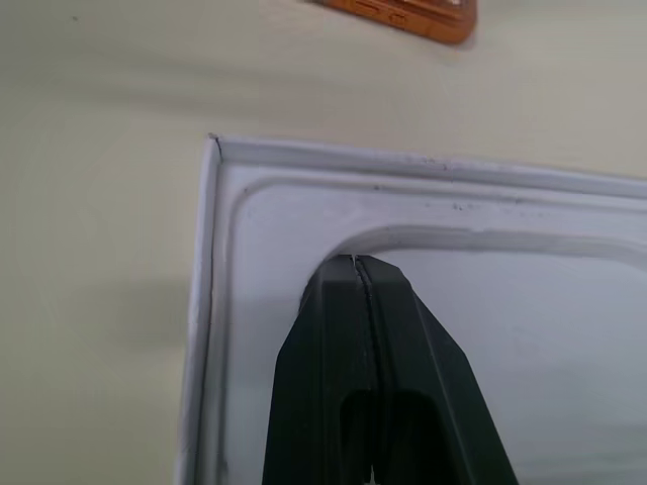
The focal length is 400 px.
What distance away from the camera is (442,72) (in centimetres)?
16.6

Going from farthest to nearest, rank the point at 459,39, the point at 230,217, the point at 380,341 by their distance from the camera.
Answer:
the point at 459,39 > the point at 230,217 > the point at 380,341

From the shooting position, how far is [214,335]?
0.079m

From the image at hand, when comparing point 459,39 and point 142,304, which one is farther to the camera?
point 459,39

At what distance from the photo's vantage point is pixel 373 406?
5.8 cm

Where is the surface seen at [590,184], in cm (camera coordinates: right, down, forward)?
(8.0, -1.7, 11.6)

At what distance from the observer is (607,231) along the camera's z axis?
0.110 metres

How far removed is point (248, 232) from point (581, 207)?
0.093m

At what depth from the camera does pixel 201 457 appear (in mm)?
70

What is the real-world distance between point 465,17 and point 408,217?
12.3 cm

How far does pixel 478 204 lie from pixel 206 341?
0.245 feet

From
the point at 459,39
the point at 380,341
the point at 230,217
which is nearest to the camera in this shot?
the point at 380,341

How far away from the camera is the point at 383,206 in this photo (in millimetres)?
98

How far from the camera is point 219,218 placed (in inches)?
3.47

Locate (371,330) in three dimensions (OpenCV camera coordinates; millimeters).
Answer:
(9, 15, 65)

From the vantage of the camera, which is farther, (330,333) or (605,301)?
(605,301)

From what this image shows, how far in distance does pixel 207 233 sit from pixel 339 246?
0.097ft

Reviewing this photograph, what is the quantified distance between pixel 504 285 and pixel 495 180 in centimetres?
2.8

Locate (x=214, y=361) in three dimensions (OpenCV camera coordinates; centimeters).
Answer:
(-2.0, 2.3, 7.7)

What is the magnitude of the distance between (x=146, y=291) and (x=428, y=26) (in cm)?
15.3

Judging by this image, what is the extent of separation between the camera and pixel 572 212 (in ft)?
0.360

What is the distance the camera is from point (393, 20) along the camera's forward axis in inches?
6.50
